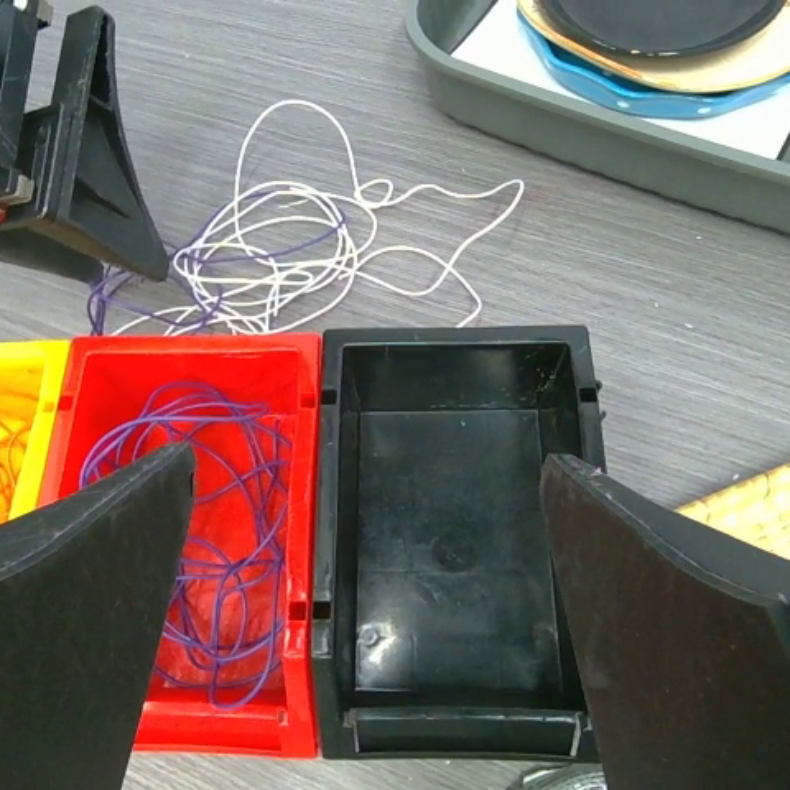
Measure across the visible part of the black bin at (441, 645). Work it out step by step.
Actual span ≈ 17.8 cm
Edges: (456, 755), (459, 330)
Span in pixels = sqrt((459 - 456)^2 + (755 - 330)^2) = 425 px
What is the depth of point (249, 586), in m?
0.323
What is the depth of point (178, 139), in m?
0.459
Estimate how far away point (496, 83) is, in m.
0.375
